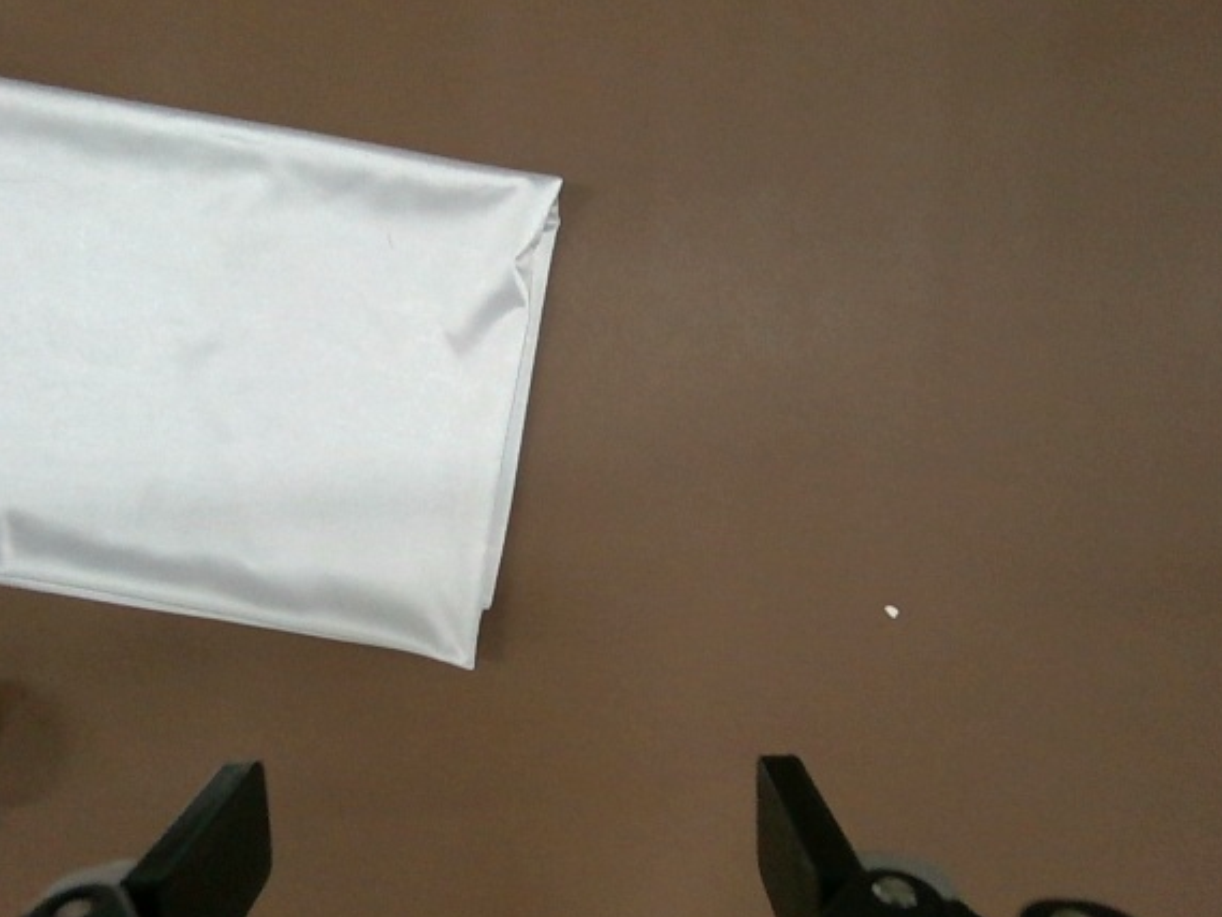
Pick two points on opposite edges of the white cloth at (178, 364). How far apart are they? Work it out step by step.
True span ~ 34.7 cm
Edge pixels: (137, 605), (222, 118)
Apparent span = sqrt((222 - 137)**2 + (605 - 118)**2) = 494 px
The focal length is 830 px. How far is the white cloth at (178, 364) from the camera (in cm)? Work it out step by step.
Depth = focal length * true span / apparent span = 830 * 34.7 / 494 = 58.3 cm
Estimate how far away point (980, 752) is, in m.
0.616
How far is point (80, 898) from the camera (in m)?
0.105
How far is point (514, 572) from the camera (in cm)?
60.2
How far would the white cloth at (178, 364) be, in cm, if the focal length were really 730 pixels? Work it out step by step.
Depth = focal length * true span / apparent span = 730 * 34.7 / 494 = 51.3 cm
